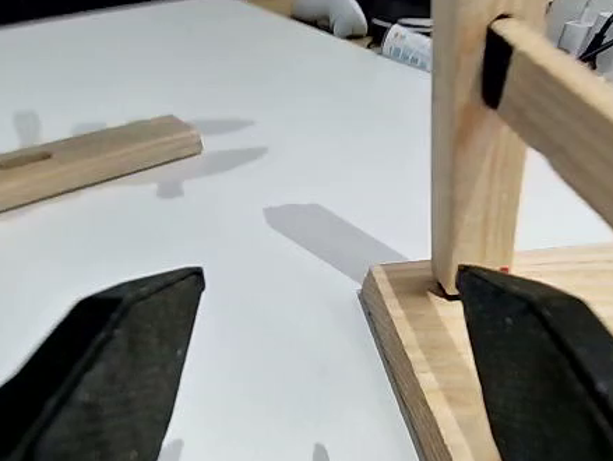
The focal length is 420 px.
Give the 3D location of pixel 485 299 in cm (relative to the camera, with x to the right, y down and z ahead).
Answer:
(3.6, 1.4, 8.4)

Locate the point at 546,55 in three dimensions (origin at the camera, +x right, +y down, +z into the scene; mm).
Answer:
(71, -52, 125)

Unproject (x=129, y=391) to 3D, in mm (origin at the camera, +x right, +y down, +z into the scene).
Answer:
(-29, 26, 69)

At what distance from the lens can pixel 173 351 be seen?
0.09 m

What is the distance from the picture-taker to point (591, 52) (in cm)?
48.2

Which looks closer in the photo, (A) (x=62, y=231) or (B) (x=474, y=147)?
(B) (x=474, y=147)

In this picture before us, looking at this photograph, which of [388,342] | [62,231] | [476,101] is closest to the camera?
[476,101]

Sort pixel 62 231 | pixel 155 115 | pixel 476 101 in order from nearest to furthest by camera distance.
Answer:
pixel 476 101 < pixel 62 231 < pixel 155 115

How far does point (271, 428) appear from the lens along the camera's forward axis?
17.1 cm

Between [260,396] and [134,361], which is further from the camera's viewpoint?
[260,396]

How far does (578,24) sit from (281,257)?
0.51 meters

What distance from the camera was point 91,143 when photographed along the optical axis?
0.28 meters

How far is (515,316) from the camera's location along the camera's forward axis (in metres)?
0.07

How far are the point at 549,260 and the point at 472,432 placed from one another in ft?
0.36

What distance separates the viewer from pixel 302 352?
19.9 cm

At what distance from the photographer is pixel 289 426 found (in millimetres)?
173

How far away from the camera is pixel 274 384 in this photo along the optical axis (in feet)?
0.61

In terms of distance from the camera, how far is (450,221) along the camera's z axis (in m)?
0.18

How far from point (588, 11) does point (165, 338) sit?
0.63 metres

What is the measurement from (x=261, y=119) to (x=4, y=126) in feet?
0.60

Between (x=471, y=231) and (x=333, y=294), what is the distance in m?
0.08

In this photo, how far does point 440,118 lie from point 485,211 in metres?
0.04

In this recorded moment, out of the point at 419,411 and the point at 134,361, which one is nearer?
the point at 134,361
